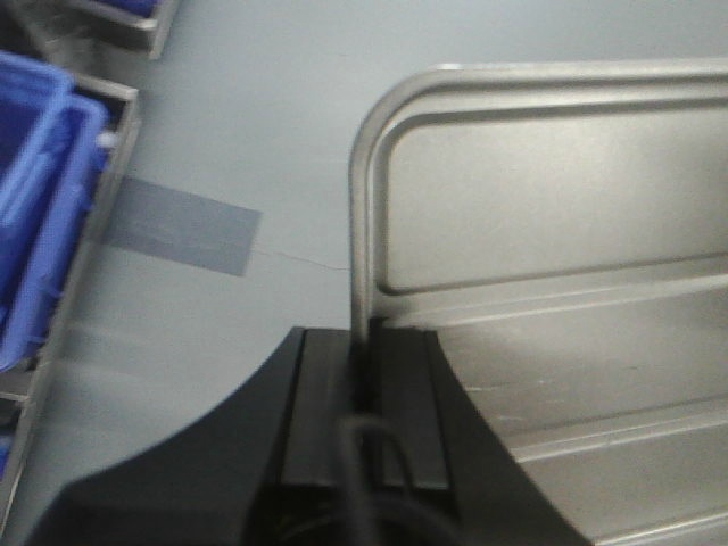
what is distance of the point at (486, 381) to the camera
I need it in inches. Reply in plain English.
The depth at the point at (486, 381) is 5.9 inches.
what is distance of the point at (621, 106) to the camera
I need it in inches. Reply in plain English.
The depth at the point at (621, 106) is 5.1 inches.
what is distance of the point at (461, 441) to the camera
I need it in inches. Reply in plain English.
The depth at the point at (461, 441) is 3.2 inches.
what is distance of the point at (565, 106) to the camera
I need it in inches. Reply in plain English.
The depth at the point at (565, 106) is 5.0 inches.
what is distance of the point at (74, 336) to the camera
I need it in inches. Reply in plain English.
The depth at the point at (74, 336) is 39.4 inches.
what is distance of the point at (57, 379) to the camera
I need it in inches. Reply in plain English.
The depth at the point at (57, 379) is 37.6 inches.
Estimate the real-world distance between the point at (74, 336) and the point at (621, 106). I need it in inches. Reply in plain English.
The Euclidean distance from the point at (74, 336) to the point at (621, 106) measures 41.1 inches.
quick q: the point at (569, 73) under 9 inches from the cam?
Yes.
